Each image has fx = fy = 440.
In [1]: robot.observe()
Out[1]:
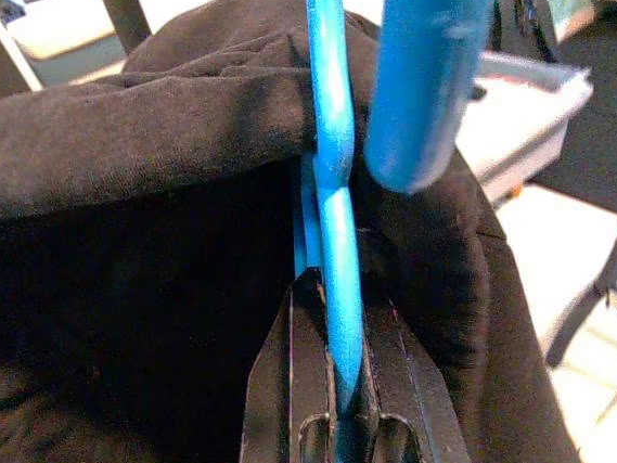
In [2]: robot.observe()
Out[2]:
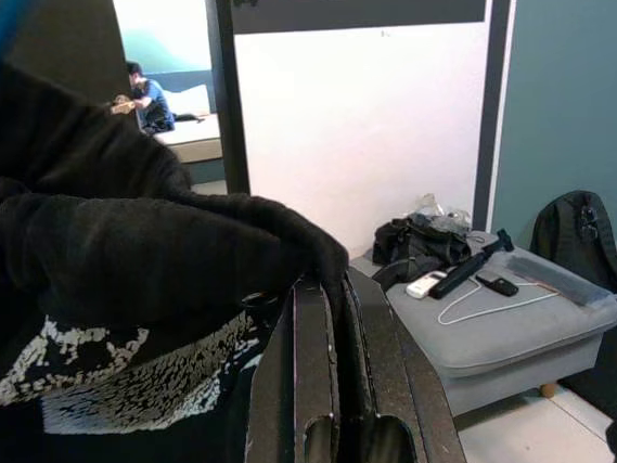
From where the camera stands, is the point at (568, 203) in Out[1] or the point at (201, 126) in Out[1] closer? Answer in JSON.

{"result": "point at (201, 126) in Out[1]"}

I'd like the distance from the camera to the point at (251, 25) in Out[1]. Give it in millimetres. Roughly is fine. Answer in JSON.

{"result_mm": 143}

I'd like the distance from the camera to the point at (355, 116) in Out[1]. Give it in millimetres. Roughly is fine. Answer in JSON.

{"result_mm": 78}

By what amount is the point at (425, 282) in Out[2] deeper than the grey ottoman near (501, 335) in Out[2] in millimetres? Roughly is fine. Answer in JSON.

{"result_mm": 155}

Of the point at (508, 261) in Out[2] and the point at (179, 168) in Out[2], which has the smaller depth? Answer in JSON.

{"result": "point at (179, 168) in Out[2]"}

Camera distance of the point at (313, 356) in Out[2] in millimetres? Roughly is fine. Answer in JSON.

{"result_mm": 73}

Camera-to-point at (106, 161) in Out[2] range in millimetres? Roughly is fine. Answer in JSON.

{"result_mm": 158}

